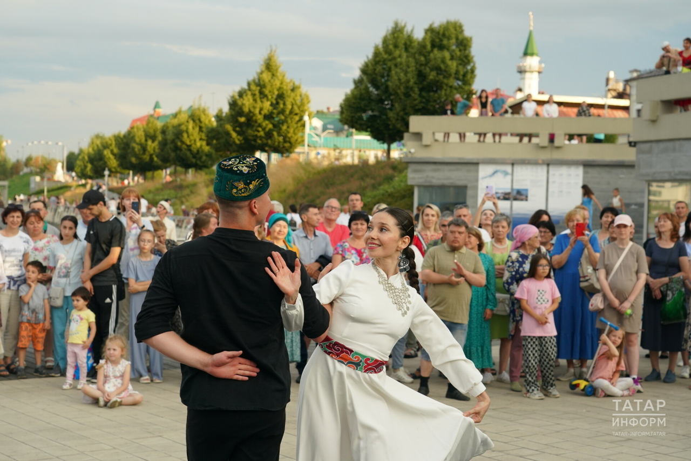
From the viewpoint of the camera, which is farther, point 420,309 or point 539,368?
point 539,368

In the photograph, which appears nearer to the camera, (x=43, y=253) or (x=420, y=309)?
(x=420, y=309)

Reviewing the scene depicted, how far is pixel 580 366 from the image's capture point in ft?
32.4

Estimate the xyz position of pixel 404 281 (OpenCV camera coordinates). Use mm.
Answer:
(314, 275, 4301)

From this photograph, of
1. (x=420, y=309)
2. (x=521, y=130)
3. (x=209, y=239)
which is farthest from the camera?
(x=521, y=130)

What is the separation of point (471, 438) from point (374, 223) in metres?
1.23

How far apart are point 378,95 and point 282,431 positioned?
145 feet

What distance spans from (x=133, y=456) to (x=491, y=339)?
473cm

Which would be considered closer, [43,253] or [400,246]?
[400,246]

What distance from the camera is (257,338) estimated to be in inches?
121

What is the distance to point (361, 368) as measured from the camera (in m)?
3.98

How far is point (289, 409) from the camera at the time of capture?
25.8 ft

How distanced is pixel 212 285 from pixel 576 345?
743 cm

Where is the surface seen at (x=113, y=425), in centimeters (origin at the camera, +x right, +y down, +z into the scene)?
(-206, 173, 713)

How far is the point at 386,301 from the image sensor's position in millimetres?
4137

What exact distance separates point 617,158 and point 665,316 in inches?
790

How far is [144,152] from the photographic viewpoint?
72812 millimetres

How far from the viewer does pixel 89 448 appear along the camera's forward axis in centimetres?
634

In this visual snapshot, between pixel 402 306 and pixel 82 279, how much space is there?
19.2 feet

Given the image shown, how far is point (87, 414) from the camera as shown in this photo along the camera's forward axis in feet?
24.9

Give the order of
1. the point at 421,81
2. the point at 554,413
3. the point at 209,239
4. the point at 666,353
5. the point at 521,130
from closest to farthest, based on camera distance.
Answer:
the point at 209,239
the point at 554,413
the point at 666,353
the point at 521,130
the point at 421,81

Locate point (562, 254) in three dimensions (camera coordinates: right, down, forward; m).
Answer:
(2.63, 0.29, 9.73)

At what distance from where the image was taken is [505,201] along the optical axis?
92.2 ft
